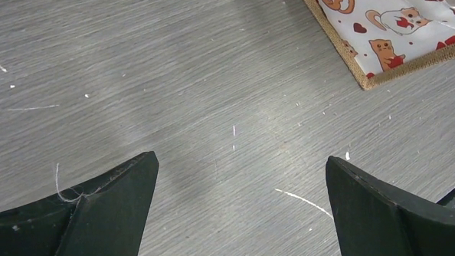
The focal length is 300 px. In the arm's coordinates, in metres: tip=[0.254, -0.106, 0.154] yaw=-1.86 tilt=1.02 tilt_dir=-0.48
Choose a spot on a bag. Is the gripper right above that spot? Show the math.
Bag: at (388, 25)
Spot straight below the gripper: (196, 159)
Error right in the image ≈ 0.160 m
Error up in the image ≈ 0.124 m
Image right, in the arm's axes = (cos(yaw), sin(yaw)) = (cos(-1.86), sin(-1.86)) = (-0.285, -0.958)
Image up, in the arm's axes = (-sin(yaw), cos(yaw)) = (0.958, -0.285)
Move = error right * image right + error up * image up = 0.160 * (-0.285, -0.958) + 0.124 * (0.958, -0.285) = (0.073, -0.189) m
Target = tip + move = (0.254, -0.106) + (0.073, -0.189) = (0.327, -0.295) m
Length of the move = sqrt(0.073^2 + (-0.189)^2) = 0.203 m
Lined up (within 0.02 m)? 0.203 >= 0.02, so no
